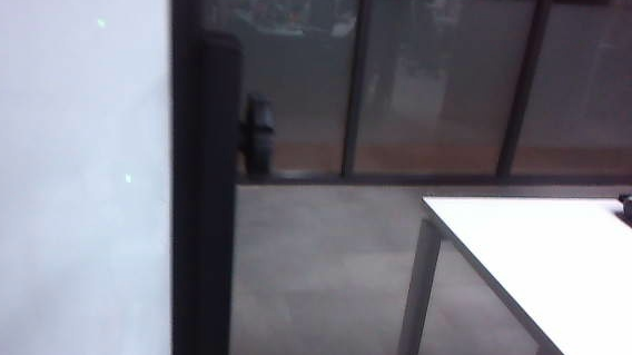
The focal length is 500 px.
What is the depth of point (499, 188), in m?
3.31
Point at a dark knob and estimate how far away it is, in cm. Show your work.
Pixel: (256, 130)
Edge pixels: (256, 177), (260, 96)
Size in the image = √((260 - 256)² + (177 - 96)²) = 81 px
Real size ≈ 4.4 cm
Distance = focal length × real size / size in the image = 500 × 4.4 / 81 = 27.2 cm
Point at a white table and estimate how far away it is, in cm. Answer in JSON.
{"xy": [543, 264], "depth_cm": 92.4}
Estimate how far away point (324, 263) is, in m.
2.32
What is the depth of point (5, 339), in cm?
31.3
